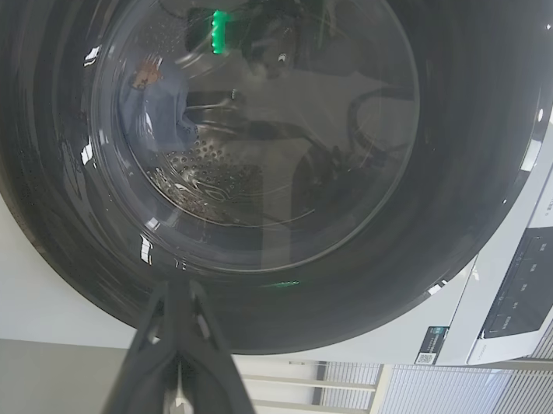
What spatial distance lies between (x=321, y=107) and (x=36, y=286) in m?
0.384

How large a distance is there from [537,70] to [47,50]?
35.0cm

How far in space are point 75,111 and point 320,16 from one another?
0.220 meters

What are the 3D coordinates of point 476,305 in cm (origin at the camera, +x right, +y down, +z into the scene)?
(20.3, 10.4, 44.2)

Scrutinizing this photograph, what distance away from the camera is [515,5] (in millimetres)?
273

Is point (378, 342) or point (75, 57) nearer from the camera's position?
point (75, 57)

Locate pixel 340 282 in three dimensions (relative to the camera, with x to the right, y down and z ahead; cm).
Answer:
(6.1, 7.4, 39.3)

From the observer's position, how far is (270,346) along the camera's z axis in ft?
1.334

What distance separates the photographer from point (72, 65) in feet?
0.970

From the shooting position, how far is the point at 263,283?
15.46 inches

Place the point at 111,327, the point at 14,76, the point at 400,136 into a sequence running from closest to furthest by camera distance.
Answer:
the point at 14,76 → the point at 400,136 → the point at 111,327

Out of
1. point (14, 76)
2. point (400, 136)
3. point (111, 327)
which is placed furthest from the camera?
point (111, 327)

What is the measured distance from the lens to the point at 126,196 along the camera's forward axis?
38.0 centimetres

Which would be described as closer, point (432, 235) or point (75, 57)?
point (75, 57)

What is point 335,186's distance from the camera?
1.218 ft

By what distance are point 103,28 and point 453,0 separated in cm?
25.7

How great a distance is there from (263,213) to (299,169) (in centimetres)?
5.8

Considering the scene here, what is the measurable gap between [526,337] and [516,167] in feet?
0.829

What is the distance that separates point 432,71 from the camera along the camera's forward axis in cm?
32.1

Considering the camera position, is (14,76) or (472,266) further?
(472,266)

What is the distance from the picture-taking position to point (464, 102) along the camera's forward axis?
32.0cm

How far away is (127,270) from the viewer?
37.0cm

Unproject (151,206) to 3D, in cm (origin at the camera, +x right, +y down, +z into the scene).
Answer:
(-13.3, -0.1, 39.7)
